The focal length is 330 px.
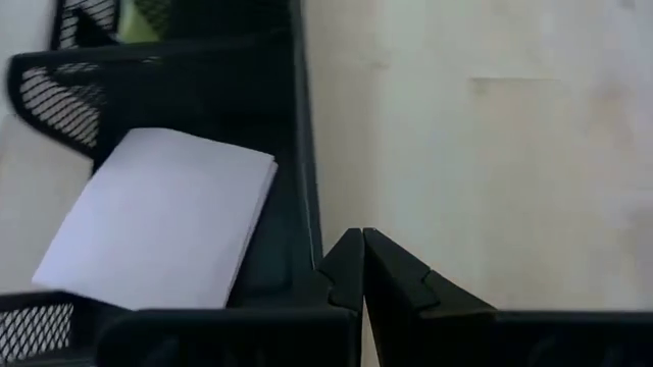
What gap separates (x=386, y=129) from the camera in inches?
6.40

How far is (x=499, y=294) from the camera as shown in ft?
0.451

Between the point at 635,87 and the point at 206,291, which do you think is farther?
the point at 635,87

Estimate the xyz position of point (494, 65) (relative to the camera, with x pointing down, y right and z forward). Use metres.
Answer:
(-0.062, 0.086, 0.171)

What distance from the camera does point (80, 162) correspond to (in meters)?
0.165

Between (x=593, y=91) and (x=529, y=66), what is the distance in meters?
0.032

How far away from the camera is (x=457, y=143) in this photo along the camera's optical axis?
159 millimetres

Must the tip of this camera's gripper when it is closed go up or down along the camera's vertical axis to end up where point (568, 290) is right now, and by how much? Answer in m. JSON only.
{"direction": "down", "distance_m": 0.025}

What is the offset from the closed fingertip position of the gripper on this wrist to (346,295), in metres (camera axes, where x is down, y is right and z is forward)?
(0.002, -0.007, -0.047)

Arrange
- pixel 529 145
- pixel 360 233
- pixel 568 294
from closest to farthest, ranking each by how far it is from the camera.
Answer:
pixel 360 233 < pixel 568 294 < pixel 529 145

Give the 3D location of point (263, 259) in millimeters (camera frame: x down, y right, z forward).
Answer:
(33, -28, 145)

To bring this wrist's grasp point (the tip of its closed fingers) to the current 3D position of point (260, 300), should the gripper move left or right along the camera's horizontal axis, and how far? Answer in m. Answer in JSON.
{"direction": "left", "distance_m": 0.039}

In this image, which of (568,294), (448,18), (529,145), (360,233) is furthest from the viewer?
(448,18)

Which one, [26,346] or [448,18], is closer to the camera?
[26,346]

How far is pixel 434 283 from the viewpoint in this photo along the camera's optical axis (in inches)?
2.60

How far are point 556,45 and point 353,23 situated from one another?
0.354 feet

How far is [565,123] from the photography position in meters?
0.159

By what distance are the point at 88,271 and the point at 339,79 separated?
149mm

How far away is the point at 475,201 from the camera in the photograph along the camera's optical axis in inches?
5.89

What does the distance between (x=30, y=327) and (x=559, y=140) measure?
25.0 centimetres

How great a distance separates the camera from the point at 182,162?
0.522ft

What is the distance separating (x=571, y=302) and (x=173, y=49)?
0.627 ft

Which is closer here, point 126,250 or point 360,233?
point 360,233

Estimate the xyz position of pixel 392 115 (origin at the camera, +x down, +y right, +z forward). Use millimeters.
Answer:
(-34, 32, 165)

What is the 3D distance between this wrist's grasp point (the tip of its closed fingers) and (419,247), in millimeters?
47

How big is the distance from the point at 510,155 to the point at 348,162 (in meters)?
0.077

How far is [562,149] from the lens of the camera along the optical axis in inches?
6.11
